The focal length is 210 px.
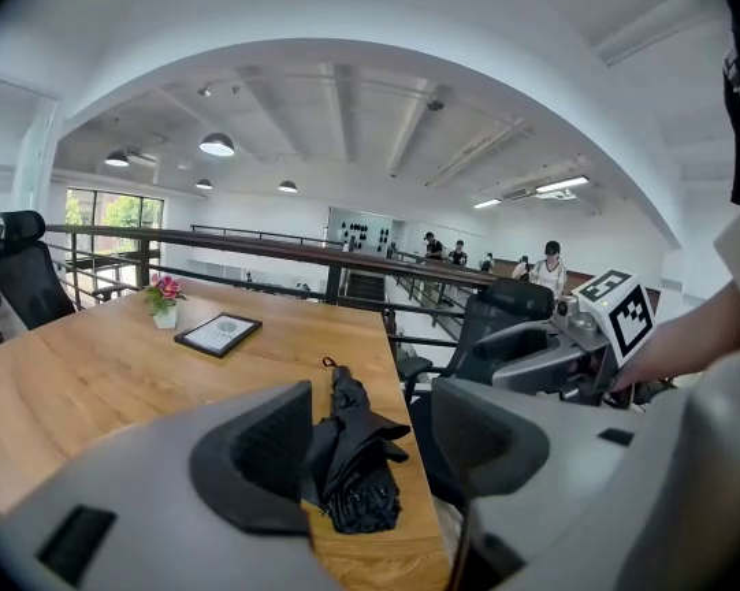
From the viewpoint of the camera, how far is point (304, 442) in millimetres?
80

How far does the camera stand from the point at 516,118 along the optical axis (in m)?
1.979

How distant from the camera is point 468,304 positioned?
1052mm

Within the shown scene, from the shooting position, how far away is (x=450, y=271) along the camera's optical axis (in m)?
1.018

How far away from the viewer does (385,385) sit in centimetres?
45.4

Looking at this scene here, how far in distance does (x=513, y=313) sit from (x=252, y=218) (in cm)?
669.1

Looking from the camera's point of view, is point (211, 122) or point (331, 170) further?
point (331, 170)

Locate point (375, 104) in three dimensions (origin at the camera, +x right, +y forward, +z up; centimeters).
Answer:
(8.9, 280.1, 335.0)

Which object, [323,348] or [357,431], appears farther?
[323,348]

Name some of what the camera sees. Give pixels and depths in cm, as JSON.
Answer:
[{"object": "umbrella", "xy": [352, 461], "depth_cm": 19.0}]

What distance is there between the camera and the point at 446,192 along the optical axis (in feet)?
17.540

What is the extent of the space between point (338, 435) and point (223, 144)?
11.304ft

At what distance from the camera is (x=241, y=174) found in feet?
16.013

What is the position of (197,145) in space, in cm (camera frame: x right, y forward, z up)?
(-441.3, 357.0, 373.2)

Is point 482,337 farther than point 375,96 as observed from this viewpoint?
No

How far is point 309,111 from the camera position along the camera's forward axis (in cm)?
310.4

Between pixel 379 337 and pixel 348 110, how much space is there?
435.6 cm

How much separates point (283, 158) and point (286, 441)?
6553 millimetres
